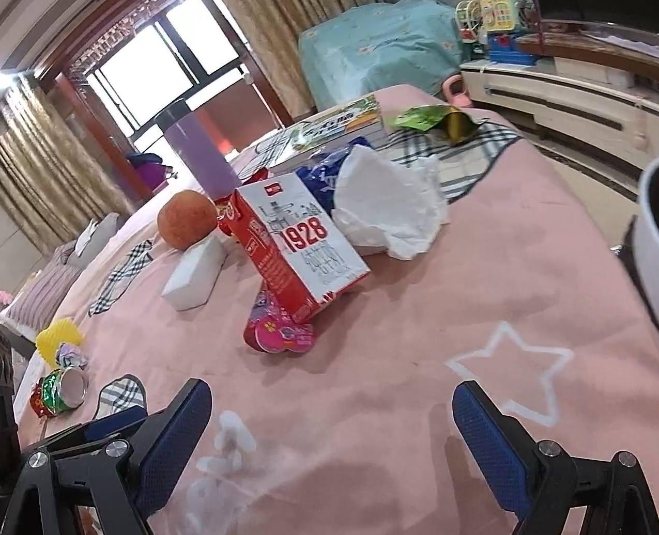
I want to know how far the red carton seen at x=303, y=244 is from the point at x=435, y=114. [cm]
Straight line: 23cm.

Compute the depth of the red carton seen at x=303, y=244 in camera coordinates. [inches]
Maybe 7in.

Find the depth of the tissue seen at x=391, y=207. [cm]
Somewhere near 20cm.

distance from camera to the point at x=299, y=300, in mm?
Its depth is about 175mm.

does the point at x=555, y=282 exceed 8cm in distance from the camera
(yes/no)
Yes.

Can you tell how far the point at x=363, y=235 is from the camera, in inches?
Depth: 8in.

